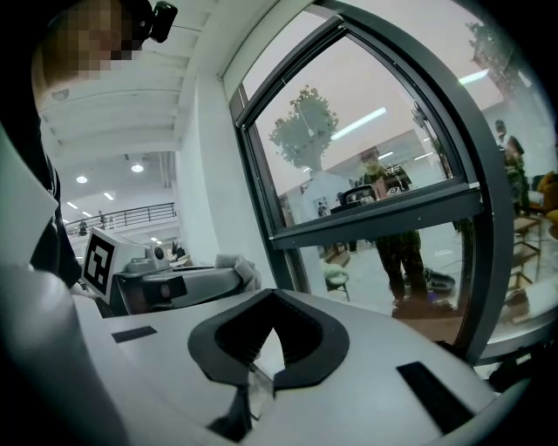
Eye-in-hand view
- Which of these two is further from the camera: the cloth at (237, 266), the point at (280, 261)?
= point at (280, 261)
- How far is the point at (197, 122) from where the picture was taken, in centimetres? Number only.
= 62.1
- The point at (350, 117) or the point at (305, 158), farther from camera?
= point at (305, 158)
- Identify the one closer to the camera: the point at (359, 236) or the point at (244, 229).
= point at (359, 236)
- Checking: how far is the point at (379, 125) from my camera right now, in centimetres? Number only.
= 30.9
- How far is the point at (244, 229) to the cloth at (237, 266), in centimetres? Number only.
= 55.8
